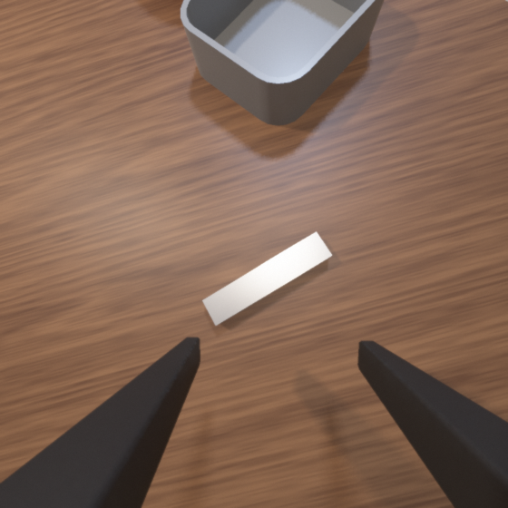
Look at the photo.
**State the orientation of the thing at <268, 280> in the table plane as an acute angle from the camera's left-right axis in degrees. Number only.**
31

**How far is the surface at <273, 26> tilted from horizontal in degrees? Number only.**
0

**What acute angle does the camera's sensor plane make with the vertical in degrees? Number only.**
79

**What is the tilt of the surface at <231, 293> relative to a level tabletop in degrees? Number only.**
0

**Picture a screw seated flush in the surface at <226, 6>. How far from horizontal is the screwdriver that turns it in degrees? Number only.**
0

